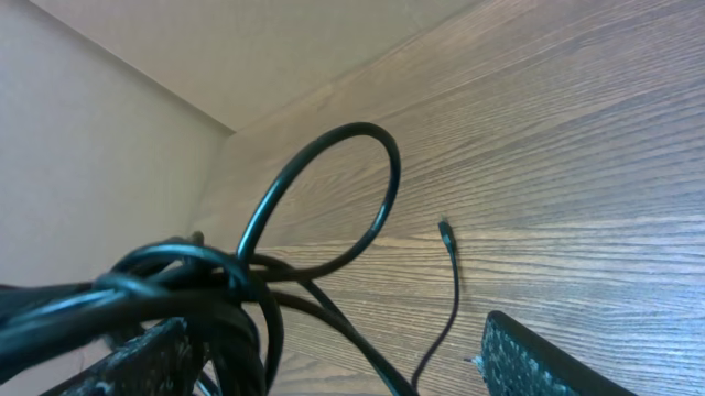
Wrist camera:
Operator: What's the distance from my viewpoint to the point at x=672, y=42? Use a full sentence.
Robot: The camera's distance to the point at x=672, y=42 comes out to 12.6 inches.
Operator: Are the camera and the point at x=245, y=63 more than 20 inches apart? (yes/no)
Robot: yes
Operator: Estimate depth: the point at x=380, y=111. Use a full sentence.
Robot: Looking through the camera, the point at x=380, y=111 is about 23.3 inches away.
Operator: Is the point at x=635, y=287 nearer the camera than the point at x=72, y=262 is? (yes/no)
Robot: yes
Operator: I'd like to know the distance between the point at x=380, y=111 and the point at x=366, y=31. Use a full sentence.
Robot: A string stretched from the point at x=380, y=111 to the point at x=366, y=31 would measure 6.4 inches.
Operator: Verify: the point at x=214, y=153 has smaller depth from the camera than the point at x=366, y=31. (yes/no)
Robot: no
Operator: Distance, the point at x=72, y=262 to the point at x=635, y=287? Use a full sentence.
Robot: The distance from the point at x=72, y=262 to the point at x=635, y=287 is 39.0 inches.
